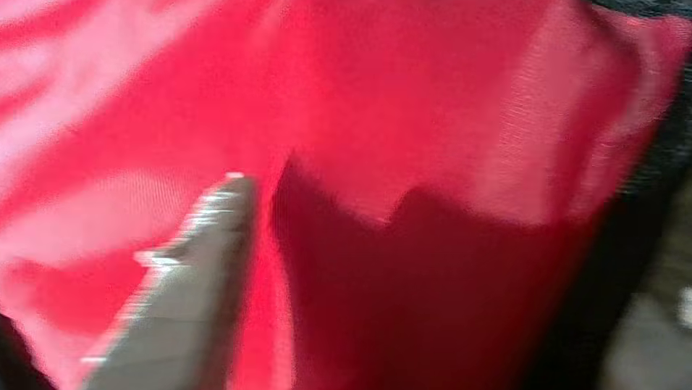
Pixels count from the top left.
The spot at pixel [104, 0] is at a depth of 0.194m.
The distance between the camera and the spot at pixel [690, 130] comes out to 0.151m.
A string stretched from the spot at pixel [668, 128] to the spot at pixel [95, 24] would measure 0.218m.
From the viewpoint of this photo, the spot at pixel [95, 24] is 0.195m away.
